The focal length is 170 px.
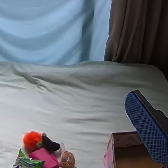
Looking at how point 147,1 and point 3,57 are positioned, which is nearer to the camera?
point 147,1

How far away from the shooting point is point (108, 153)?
0.569 metres

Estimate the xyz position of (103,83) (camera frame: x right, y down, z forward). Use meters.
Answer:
(0.103, -0.003, 0.912)

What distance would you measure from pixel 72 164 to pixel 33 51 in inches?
34.75

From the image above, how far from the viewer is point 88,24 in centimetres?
110.9

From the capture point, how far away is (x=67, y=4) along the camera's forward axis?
1009 mm

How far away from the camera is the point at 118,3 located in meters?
0.832

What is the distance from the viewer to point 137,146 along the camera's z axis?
63.2 cm

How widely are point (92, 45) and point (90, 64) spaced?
0.274 m

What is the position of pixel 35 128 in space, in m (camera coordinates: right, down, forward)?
(-0.189, 0.188, 0.678)

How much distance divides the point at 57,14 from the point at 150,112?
3.501 ft

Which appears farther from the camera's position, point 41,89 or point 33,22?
point 33,22

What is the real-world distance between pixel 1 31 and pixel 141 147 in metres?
1.099

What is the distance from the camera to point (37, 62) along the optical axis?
1.246 metres

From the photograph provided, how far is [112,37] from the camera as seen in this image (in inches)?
38.10

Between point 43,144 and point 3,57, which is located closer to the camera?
point 43,144

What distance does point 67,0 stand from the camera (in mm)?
990
